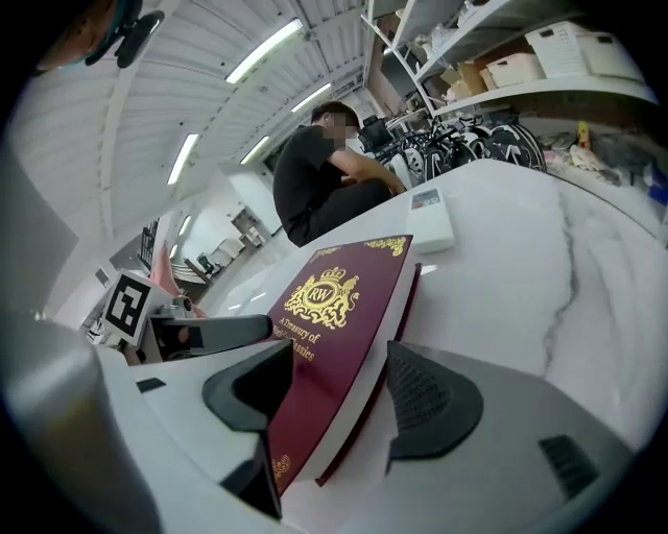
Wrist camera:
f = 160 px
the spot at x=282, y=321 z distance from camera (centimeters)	15
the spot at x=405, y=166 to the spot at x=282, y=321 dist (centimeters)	129
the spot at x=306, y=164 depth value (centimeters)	59
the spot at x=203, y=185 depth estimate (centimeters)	367
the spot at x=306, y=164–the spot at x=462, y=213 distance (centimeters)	63
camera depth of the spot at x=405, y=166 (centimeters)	100
